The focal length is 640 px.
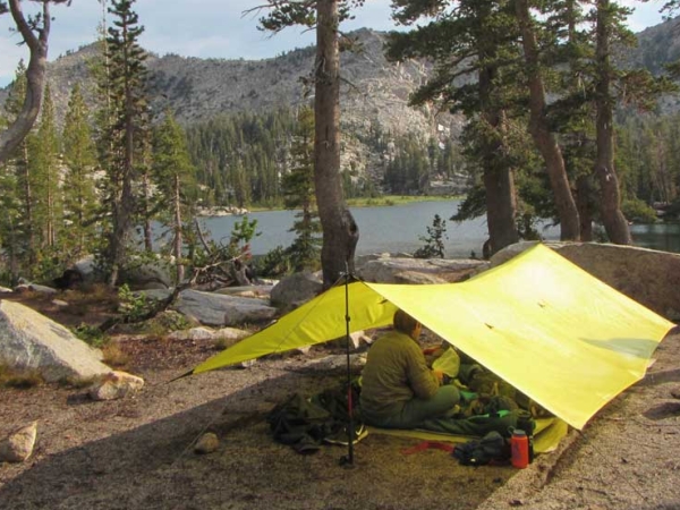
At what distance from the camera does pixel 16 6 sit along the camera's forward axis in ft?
41.7

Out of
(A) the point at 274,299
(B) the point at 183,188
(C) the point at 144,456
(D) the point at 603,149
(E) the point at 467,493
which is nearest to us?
(E) the point at 467,493

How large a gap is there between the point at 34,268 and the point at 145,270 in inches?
346

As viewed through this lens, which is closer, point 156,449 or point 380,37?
point 156,449

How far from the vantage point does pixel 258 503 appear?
4.65m

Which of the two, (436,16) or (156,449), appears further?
(436,16)

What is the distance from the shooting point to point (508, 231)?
1958 centimetres

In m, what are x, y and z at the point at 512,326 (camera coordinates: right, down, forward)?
(1.66, 0.69, 6.17)

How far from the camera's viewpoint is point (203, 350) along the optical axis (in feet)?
32.7

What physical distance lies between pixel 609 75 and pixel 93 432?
44.8 feet

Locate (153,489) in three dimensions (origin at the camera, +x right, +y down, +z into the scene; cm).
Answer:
(-145, 183, 498)

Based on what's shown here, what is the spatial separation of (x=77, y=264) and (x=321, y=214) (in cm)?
1039

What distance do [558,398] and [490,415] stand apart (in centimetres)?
92

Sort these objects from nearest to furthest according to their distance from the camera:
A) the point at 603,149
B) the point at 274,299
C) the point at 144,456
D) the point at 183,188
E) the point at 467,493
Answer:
the point at 467,493, the point at 144,456, the point at 274,299, the point at 603,149, the point at 183,188

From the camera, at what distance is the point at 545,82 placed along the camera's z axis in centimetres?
1567

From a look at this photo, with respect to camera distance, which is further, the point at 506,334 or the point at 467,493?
the point at 506,334

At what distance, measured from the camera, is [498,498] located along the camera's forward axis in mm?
4639

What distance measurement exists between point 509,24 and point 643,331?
10507 mm

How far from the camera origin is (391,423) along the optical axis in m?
5.92

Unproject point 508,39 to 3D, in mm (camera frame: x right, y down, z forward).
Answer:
(4283, -5499, 16364)

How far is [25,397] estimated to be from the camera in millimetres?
7562

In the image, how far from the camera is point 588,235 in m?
22.0

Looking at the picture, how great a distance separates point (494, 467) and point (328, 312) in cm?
248
